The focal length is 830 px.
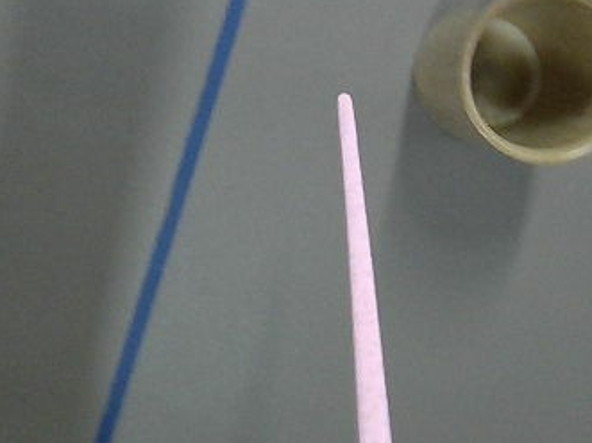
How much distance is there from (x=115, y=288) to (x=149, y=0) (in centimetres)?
17.7

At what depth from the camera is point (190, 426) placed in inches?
21.05

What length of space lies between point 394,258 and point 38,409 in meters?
0.24

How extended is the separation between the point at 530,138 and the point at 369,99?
10.0 cm

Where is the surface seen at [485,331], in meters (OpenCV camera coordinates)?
(0.120, 0.069, 0.527)

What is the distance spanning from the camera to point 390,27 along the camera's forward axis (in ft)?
1.60

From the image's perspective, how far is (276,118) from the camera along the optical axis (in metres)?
0.50

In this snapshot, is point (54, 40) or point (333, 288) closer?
point (54, 40)

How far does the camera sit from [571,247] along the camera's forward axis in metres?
0.52

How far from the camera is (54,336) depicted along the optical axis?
522 mm

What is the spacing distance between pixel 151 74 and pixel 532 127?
0.742ft

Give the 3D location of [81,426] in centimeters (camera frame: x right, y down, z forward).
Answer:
(-13.5, 12.8, 53.4)

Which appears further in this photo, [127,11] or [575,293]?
[575,293]

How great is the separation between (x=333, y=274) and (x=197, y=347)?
0.317 ft

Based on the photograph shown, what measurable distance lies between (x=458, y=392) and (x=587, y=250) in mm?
121

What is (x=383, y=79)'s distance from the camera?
49.4 centimetres

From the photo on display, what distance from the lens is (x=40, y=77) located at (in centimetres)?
49.0

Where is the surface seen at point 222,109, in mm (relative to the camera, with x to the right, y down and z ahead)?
(-44, -68, 496)

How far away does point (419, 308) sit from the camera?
52.4 centimetres

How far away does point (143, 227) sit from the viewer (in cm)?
51.0
